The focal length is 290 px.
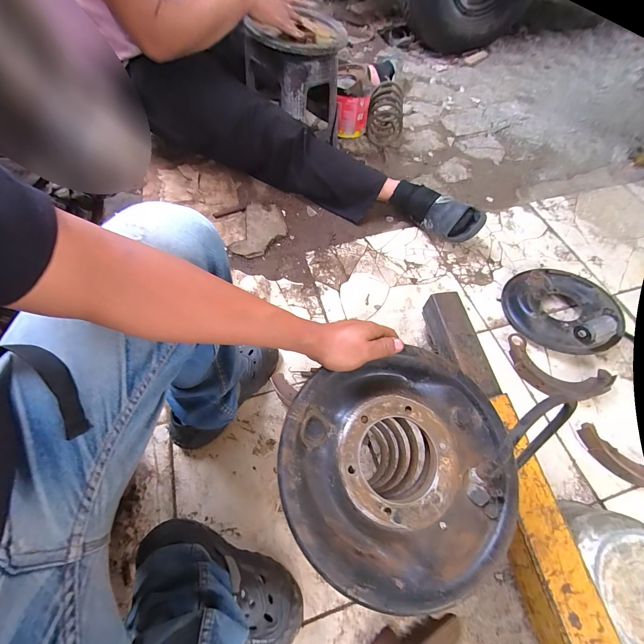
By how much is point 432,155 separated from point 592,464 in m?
1.083

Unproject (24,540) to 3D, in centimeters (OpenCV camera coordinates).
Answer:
(-24.7, 18.2, 24.6)

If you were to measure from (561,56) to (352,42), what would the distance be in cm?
100.8

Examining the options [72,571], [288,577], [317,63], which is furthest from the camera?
[317,63]

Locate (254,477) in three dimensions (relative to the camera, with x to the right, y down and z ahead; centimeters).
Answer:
(-13.7, 31.6, 59.8)

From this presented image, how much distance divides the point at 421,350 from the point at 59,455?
1.321 ft

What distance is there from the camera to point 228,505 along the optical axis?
0.574 m

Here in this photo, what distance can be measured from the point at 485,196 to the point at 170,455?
1.195m

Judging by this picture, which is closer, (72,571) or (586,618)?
(72,571)

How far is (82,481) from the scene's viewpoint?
27.7cm

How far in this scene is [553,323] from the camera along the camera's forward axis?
2.434 feet

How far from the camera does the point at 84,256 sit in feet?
0.741

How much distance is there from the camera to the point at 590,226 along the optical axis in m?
0.923

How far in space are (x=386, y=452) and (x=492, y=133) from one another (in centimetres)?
130.9

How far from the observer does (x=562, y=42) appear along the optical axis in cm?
152.8

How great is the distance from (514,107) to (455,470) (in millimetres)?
1528

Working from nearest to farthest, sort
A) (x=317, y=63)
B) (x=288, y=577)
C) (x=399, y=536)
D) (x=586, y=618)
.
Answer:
(x=399, y=536)
(x=586, y=618)
(x=288, y=577)
(x=317, y=63)

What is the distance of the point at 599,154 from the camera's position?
1.083 meters

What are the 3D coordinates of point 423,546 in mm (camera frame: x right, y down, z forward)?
(108, 237, 309)

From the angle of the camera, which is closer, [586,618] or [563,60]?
[586,618]

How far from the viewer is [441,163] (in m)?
1.096

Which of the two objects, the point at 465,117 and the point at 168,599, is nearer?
the point at 168,599

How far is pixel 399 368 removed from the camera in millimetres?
391
